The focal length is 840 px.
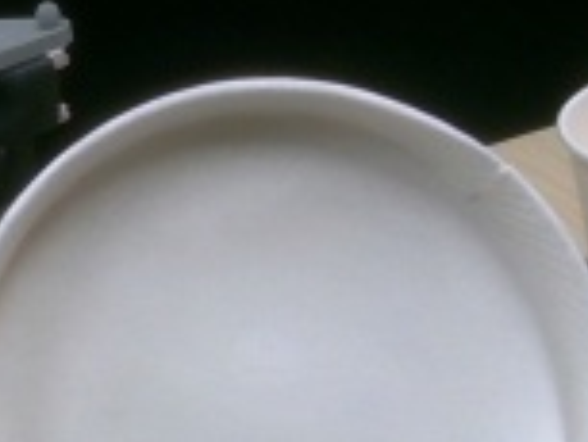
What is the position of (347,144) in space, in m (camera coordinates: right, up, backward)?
(0.005, 0.008, -0.086)

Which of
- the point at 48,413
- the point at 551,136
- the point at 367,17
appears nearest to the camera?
the point at 48,413

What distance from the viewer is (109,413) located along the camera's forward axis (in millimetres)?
80

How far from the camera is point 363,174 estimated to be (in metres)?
0.087

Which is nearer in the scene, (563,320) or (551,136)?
(563,320)

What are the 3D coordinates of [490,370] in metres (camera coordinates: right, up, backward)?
(0.019, -0.015, -0.087)

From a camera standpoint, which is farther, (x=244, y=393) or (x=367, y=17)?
(x=367, y=17)

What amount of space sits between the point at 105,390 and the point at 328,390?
0.022 meters

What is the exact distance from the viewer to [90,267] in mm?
81

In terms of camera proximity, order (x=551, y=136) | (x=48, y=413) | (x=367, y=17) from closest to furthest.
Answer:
(x=48, y=413), (x=551, y=136), (x=367, y=17)

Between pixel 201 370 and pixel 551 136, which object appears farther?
pixel 551 136

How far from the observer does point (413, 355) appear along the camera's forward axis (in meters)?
0.087

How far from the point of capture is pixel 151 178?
0.271ft

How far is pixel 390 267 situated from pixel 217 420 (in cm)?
2.4

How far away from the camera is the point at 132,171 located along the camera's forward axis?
0.082 meters

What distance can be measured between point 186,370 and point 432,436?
25mm

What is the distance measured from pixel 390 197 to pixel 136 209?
2.6 centimetres

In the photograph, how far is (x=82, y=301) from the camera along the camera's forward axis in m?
0.081

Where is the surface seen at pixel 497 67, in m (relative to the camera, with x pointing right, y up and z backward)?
(0.250, 0.193, -1.109)

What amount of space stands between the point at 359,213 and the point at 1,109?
14.9cm

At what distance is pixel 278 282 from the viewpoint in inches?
3.37

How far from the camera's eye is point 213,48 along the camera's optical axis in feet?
3.307

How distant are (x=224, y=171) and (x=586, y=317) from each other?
0.123 feet
